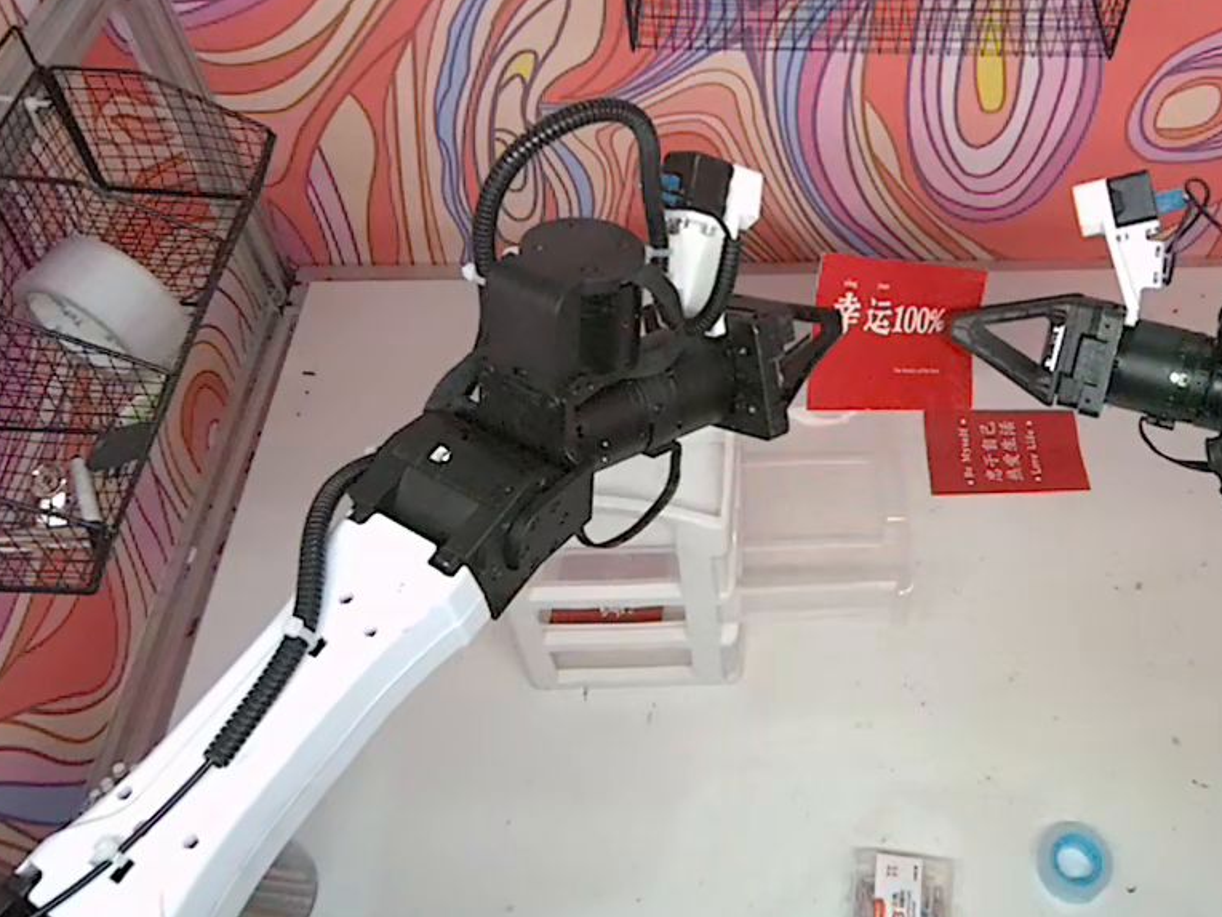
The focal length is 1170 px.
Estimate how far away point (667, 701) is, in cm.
92.8
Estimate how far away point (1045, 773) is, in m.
0.895
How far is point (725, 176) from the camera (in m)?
0.608
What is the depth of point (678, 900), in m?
0.838
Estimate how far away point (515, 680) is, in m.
0.933
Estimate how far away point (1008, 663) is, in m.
0.948
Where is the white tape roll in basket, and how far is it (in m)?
(74, 285), 0.767 m
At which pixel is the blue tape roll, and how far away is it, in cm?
(1077, 860), 84.8 cm
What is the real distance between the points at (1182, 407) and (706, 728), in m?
0.453
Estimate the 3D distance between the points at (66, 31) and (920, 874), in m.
0.868
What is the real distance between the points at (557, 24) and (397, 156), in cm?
22.8
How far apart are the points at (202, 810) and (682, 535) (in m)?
0.380
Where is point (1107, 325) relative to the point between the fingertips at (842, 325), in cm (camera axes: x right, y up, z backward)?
15.3, 0.0, 0.7
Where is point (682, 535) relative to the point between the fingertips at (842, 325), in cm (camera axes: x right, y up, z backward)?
-10.1, -13.3, -8.2
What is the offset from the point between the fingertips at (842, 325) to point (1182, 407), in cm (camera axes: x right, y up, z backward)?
20.4, -4.8, -1.4
